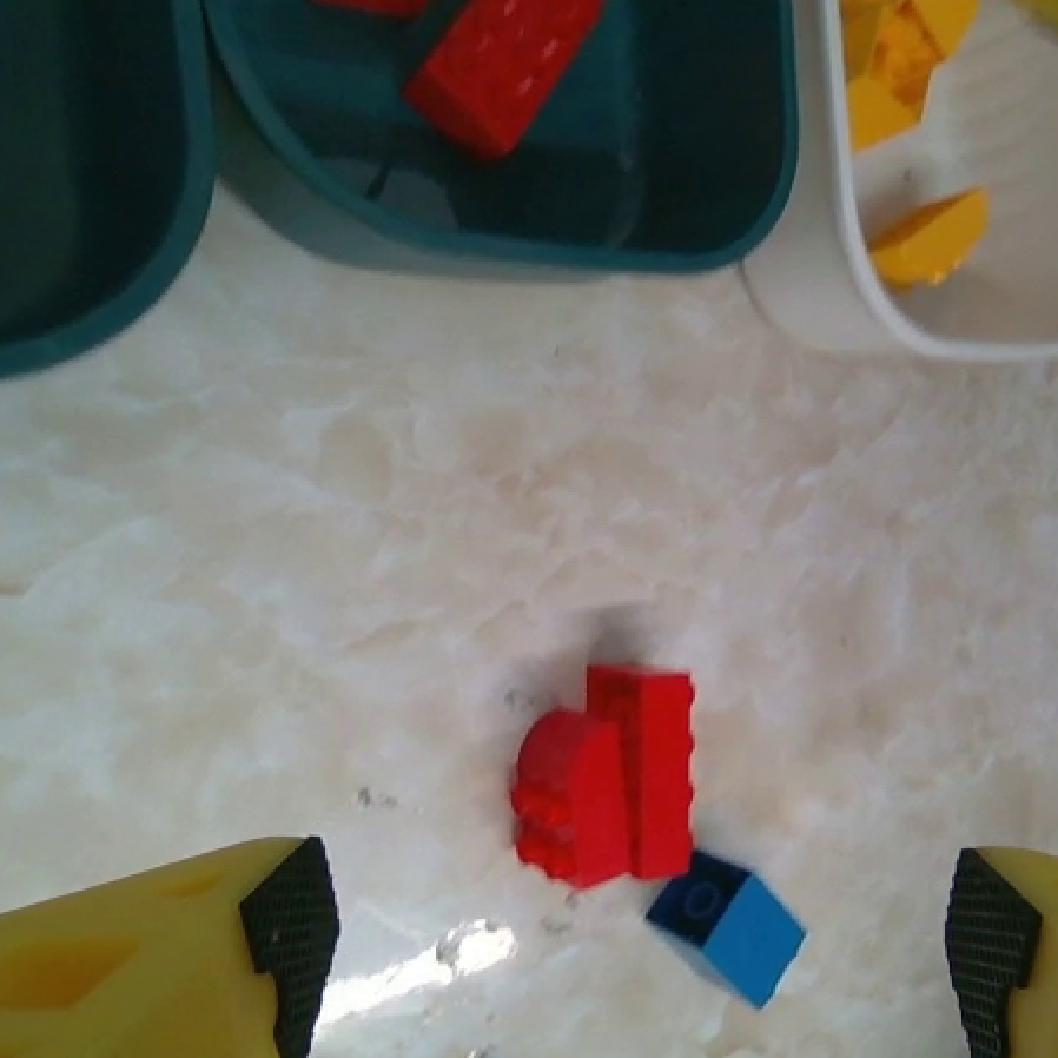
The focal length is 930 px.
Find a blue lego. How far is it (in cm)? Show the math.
Position in the image: (715, 908)
Edges: (700, 963), (764, 885)
Span in pixels = sqrt((764 - 700)^2 + (963 - 885)^2) = 101 px
Actual span ≈ 3.3 cm
Depth = focal length * actual span / span in pixels = 930 * 3.3 / 101 = 30.4 cm
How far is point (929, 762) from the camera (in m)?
0.414
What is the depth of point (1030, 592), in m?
0.462
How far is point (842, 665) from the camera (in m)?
0.380
